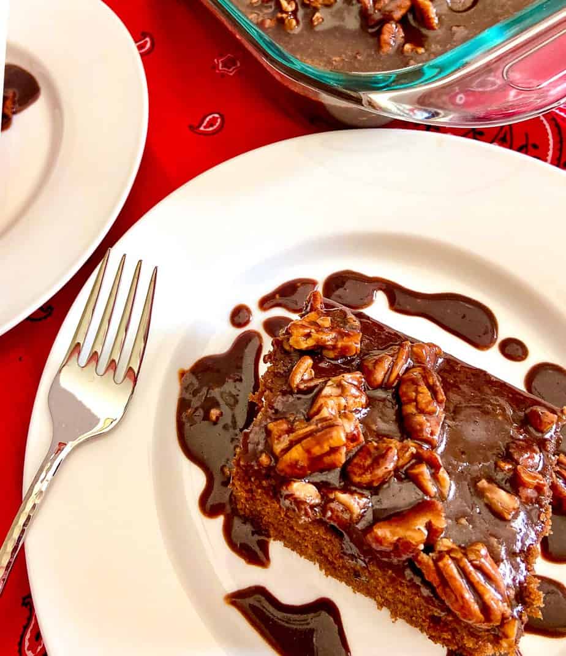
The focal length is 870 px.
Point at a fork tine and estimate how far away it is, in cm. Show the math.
Position in the image: (142, 331)
Edges: (133, 381), (157, 268)
Span in the image = √((157 - 133)² + (381 - 268)²) = 116 px
True span ≈ 4.3 cm
Depth = focal length · true span / span in the image = 870 · 4.3 / 116 = 32.2 cm
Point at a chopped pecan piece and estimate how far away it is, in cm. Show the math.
Position in the image: (467, 582)
Edges: (433, 551), (506, 619)
Span in the image = √((506 - 433)² + (619 - 551)²) = 100 px
True span ≈ 3.1 cm
Depth = focal length · true span / span in the image = 870 · 3.1 / 100 = 27.0 cm
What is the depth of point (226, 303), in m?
0.351
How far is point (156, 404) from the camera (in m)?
0.324
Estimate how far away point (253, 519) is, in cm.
32.1
